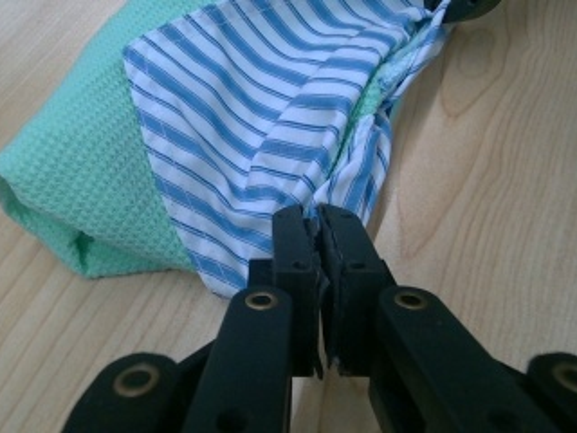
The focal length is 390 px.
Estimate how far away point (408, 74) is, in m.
0.137
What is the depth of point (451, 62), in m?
0.151
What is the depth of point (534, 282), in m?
0.116
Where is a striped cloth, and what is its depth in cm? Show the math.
Location: (269, 78)
Opposite edges: (156, 179), (437, 51)
Span in the image = √((437 − 156)² + (179 − 51)²) = 309 px
Real span ≈ 10.8 cm
Distance from the camera = focal length × real span ÷ span in the image = 390 × 10.8 ÷ 309 = 13.6 cm
